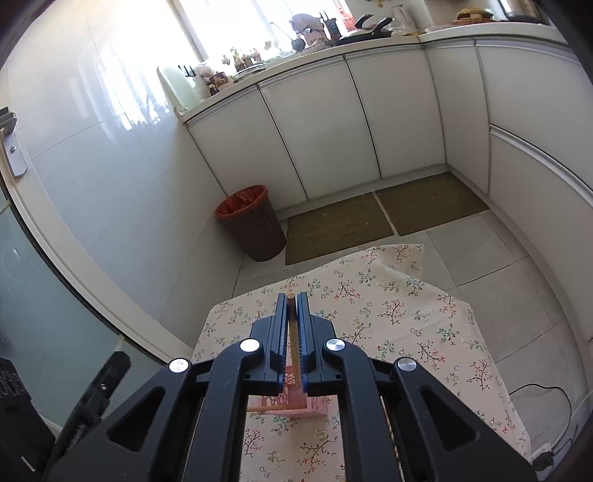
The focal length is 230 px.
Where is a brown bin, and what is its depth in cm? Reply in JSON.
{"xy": [248, 215], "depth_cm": 91.6}
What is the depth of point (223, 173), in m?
1.087
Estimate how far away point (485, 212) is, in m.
0.732
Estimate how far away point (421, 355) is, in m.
0.301
